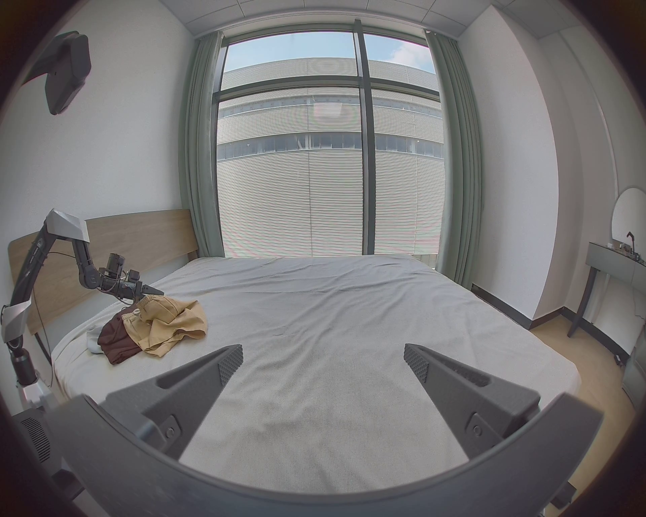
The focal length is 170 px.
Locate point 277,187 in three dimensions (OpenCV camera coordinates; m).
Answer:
(-0.402, -0.640, 1.475)

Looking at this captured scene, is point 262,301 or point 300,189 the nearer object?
point 262,301

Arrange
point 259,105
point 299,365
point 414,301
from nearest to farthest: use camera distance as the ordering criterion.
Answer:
point 299,365 < point 414,301 < point 259,105

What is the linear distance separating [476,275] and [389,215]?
1.11 m

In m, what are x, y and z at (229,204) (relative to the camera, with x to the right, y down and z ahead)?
(-0.879, -0.511, 1.492)

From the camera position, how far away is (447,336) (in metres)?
0.46

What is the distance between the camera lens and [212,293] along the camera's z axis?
79.8 centimetres

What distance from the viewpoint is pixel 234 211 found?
151.0cm

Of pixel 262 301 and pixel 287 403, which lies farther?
pixel 262 301

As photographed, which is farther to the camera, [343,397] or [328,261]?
[328,261]

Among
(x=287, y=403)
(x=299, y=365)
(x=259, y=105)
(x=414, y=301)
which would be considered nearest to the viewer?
(x=287, y=403)

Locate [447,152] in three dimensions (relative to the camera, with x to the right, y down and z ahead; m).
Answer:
(1.110, -0.939, 1.184)

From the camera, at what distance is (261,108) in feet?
4.17

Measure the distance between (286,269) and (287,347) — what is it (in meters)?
0.72

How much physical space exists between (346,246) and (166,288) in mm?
1451

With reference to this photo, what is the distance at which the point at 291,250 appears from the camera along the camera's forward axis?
1620mm

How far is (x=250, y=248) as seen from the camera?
5.239ft

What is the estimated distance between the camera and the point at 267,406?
293 millimetres

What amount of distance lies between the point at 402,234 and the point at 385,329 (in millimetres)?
1178

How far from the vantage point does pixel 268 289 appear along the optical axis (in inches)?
33.52

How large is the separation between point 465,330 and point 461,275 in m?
1.30

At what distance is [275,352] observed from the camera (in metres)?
0.45

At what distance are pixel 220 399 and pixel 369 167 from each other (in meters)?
1.62
